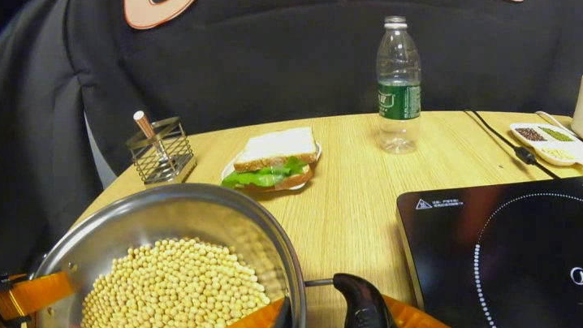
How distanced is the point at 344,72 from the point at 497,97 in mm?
413

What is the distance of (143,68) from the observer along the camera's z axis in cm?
62.0

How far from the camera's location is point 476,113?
0.452 metres

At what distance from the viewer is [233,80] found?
61.0 cm

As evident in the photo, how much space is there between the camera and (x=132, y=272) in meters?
0.205

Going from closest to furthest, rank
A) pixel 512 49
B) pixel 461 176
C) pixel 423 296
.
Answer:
pixel 423 296, pixel 461 176, pixel 512 49

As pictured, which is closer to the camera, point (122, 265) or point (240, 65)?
point (122, 265)

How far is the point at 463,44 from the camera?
0.452 m

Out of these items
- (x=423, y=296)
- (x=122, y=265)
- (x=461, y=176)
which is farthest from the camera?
(x=461, y=176)

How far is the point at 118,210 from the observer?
0.220 meters

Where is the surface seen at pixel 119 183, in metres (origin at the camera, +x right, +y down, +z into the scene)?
(-0.365, 0.033, 0.458)

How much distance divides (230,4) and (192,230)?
562 mm

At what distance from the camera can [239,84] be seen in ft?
2.017

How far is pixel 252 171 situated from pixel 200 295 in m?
0.183

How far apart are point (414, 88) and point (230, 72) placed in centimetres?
45.1

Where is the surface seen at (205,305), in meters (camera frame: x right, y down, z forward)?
(-0.073, 0.124, 0.170)

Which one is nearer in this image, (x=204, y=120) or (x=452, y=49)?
(x=452, y=49)

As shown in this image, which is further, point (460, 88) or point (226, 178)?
point (460, 88)

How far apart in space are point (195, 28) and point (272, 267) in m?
0.638

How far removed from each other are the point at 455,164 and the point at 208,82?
1.944ft

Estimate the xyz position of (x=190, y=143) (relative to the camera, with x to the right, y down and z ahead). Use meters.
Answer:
(-0.235, -0.058, 0.571)

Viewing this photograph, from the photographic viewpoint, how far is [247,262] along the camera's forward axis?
0.669ft

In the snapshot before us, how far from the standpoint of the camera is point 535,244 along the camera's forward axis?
11.4cm
